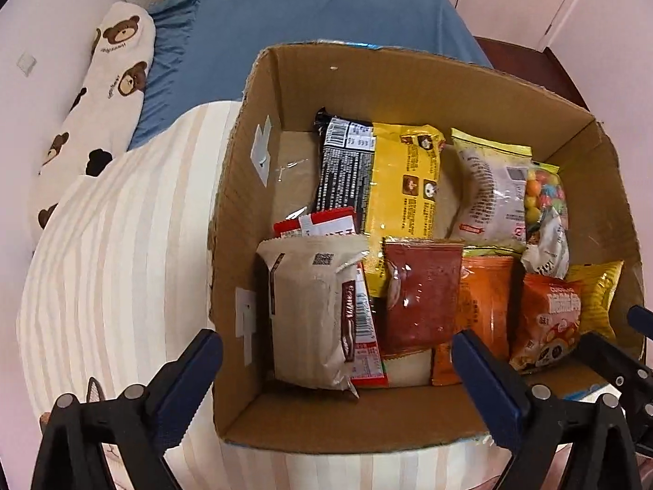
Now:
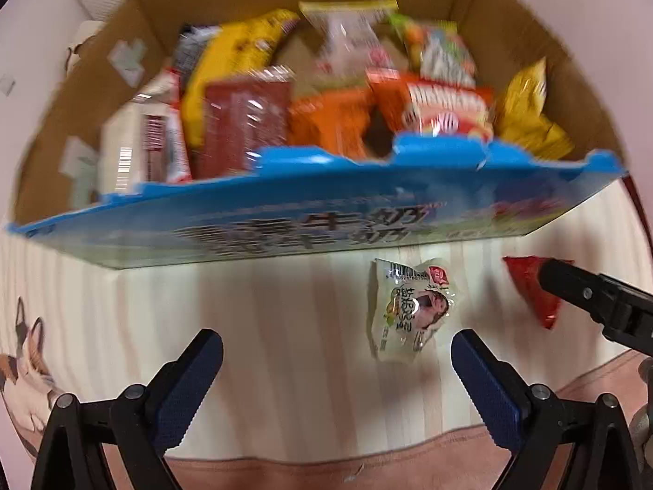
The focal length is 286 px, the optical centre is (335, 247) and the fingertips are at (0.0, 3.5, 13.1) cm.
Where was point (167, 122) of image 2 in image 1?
[357, 285]
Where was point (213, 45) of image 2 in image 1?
[374, 169]
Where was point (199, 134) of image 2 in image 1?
[377, 293]
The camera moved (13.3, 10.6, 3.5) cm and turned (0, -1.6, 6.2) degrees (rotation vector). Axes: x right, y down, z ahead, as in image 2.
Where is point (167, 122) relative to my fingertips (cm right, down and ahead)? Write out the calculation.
Match in image 1: (357, 285)
Lens distortion: too large to triangulate
Estimated depth ≈ 15.3 cm
Right of the camera ≈ -11.1 cm
Down from the camera ≈ -8.3 cm
From the fingertips = (right, down, depth) - fingertips = (-11.1, -8.3, 15.3) - (0.0, 3.5, 13.1) = (-11.1, -11.8, 2.2) cm
Between the fingers? no
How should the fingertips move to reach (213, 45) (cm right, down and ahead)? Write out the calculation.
Match in image 1: (374, 169)
Lens distortion: too large to triangulate
Estimated depth ≈ 17.2 cm
Right of the camera ≈ -9.9 cm
Down from the camera ≈ -16.2 cm
From the fingertips = (right, down, depth) - fingertips = (-9.9, -16.2, 17.2) - (0.0, 3.5, 13.1) = (-9.9, -19.7, 4.1) cm
Between the fingers? no
